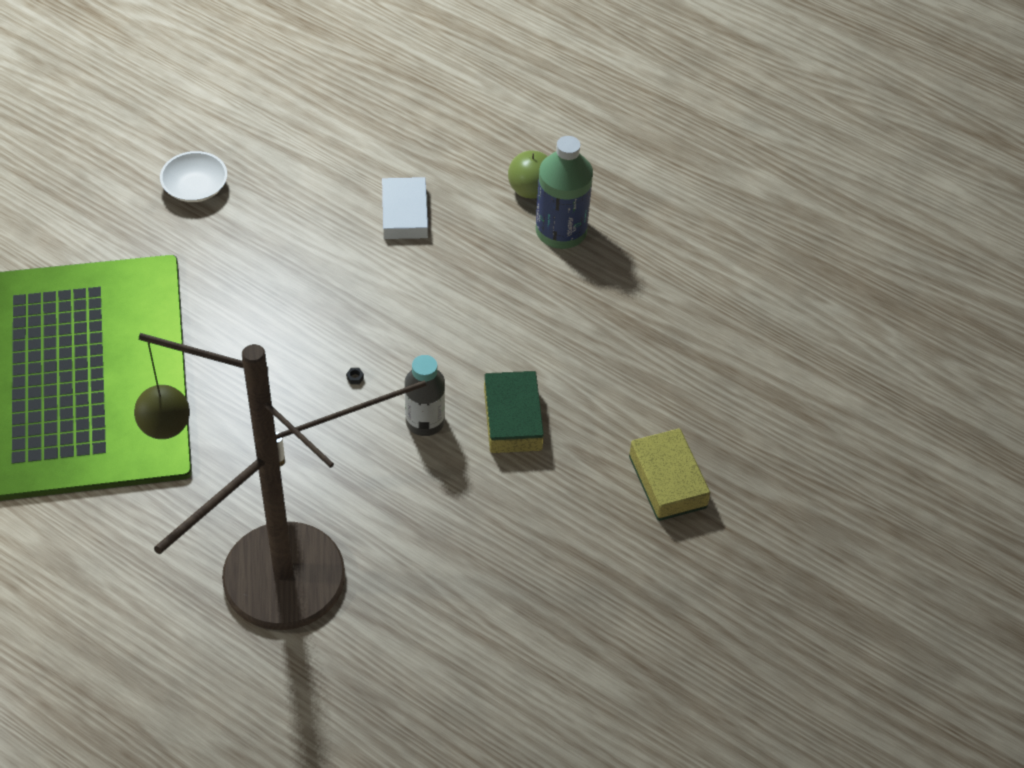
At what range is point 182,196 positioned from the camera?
2.355 m

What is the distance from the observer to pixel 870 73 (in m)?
2.556

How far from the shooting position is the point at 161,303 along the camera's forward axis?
7.328 ft

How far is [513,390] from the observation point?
214.1 centimetres

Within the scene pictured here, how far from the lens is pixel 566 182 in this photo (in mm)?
2235

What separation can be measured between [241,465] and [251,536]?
0.112 metres

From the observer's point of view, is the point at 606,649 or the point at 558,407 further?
the point at 558,407

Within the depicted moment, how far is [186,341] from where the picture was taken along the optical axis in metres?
2.213

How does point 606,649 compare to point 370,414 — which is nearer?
point 606,649

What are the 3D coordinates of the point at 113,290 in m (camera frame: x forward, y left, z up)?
(2.244, 0.514, 0.121)

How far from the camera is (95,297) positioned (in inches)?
88.02

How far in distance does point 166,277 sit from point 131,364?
0.146m

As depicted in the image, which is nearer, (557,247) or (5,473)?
(5,473)

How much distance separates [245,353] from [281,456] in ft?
1.147

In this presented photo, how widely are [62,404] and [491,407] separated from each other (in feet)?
1.726

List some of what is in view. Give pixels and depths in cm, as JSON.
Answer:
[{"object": "laptop", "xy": [87, 376], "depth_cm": 215.8}]

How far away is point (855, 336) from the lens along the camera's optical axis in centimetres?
225.5

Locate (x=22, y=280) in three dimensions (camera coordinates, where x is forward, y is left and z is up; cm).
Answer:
(224.9, 63.3, 13.4)
